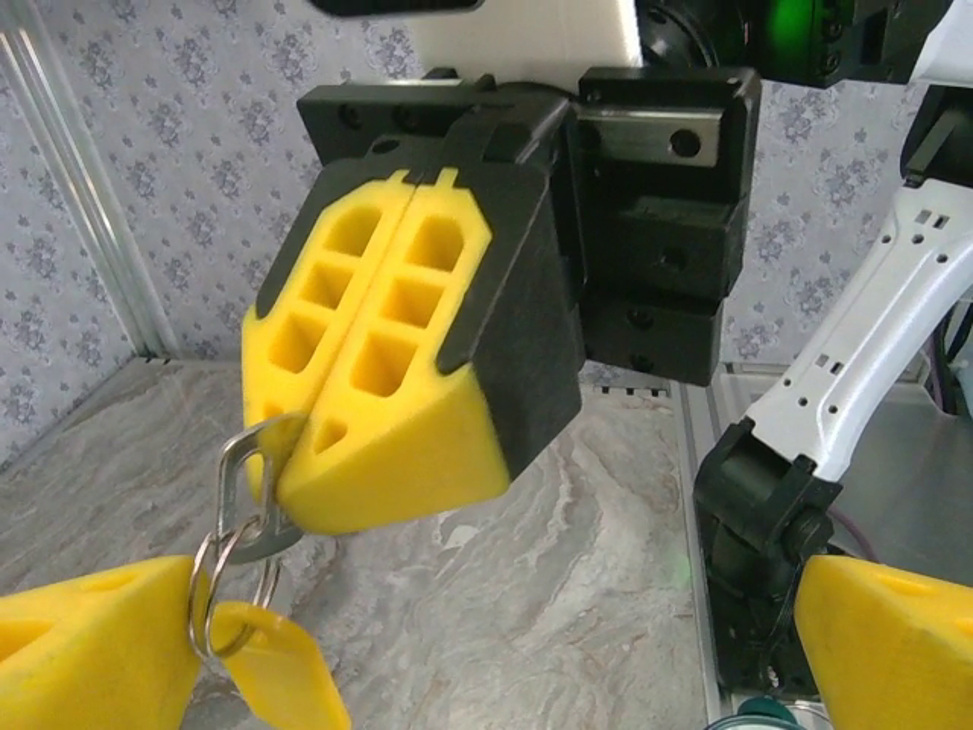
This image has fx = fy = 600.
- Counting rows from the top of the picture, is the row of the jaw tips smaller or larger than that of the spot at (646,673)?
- smaller
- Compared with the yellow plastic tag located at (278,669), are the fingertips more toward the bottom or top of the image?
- top
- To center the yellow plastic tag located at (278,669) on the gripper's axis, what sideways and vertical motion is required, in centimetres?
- 3.9 centimeters to the left, 2.2 centimeters down
